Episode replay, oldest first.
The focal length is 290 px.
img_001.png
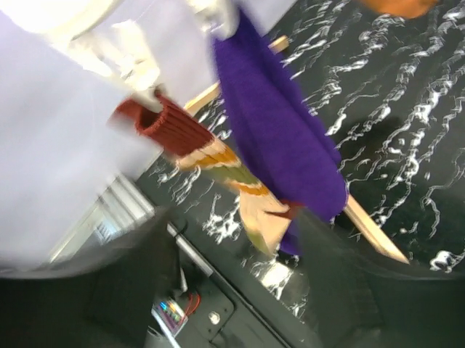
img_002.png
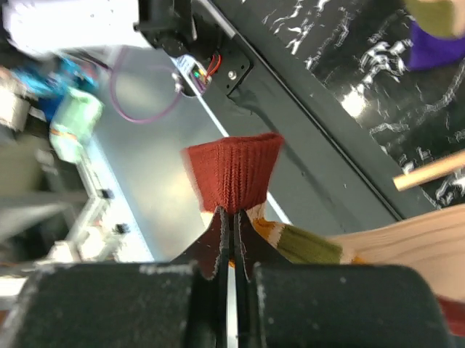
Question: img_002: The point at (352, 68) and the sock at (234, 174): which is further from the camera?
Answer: The point at (352, 68)

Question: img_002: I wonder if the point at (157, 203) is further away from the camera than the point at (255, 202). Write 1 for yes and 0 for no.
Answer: 1

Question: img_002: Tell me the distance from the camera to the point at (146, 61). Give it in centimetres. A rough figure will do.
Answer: About 62 cm

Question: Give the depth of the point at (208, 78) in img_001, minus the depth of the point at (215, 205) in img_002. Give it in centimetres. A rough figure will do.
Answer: 54 cm

